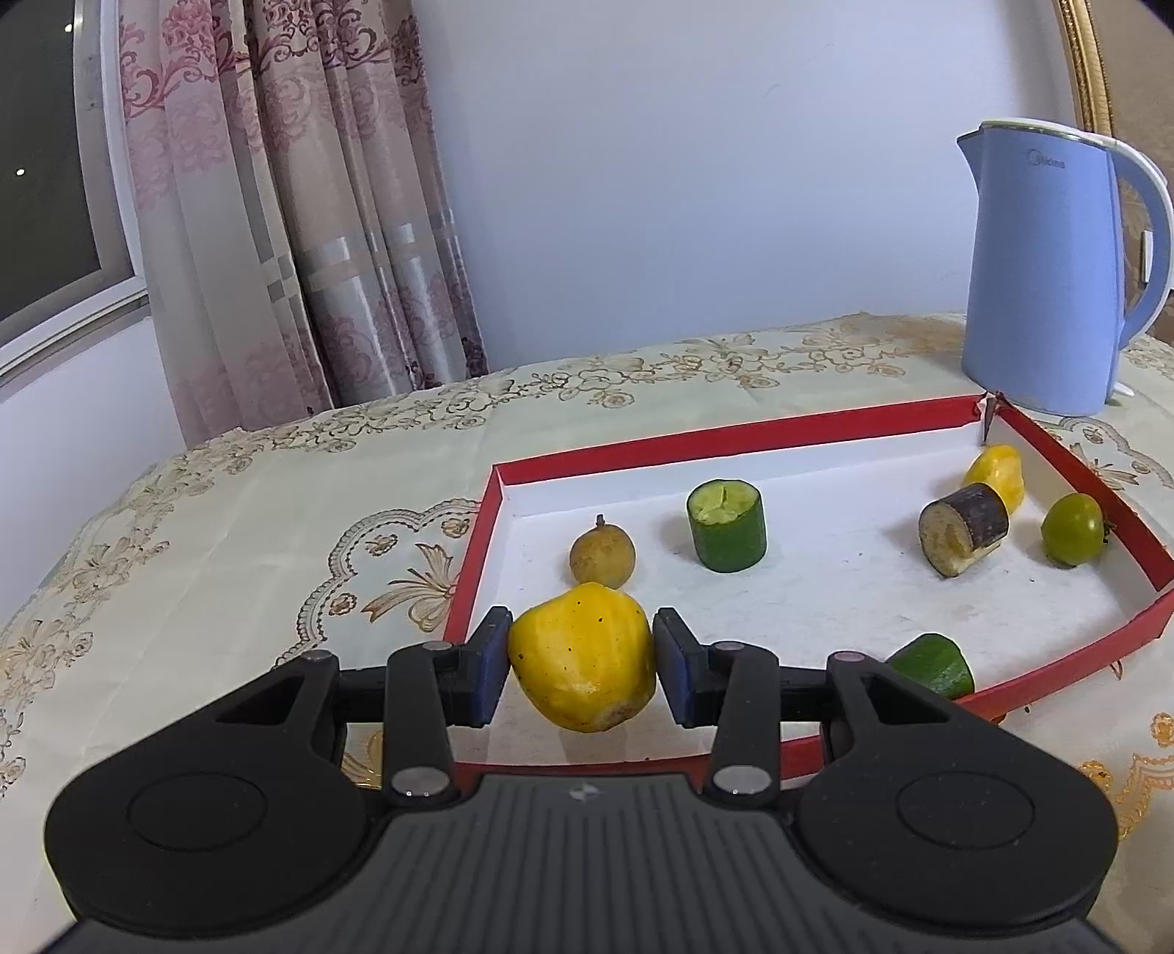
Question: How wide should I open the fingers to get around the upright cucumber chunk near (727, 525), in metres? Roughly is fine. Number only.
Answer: 0.03

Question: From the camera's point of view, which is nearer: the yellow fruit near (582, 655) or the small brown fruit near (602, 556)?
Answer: yellow fruit

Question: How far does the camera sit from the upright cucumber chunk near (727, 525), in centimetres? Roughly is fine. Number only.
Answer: 23

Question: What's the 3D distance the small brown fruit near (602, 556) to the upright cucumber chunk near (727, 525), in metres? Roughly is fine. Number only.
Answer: 0.06

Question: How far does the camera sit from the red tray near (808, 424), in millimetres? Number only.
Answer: 295

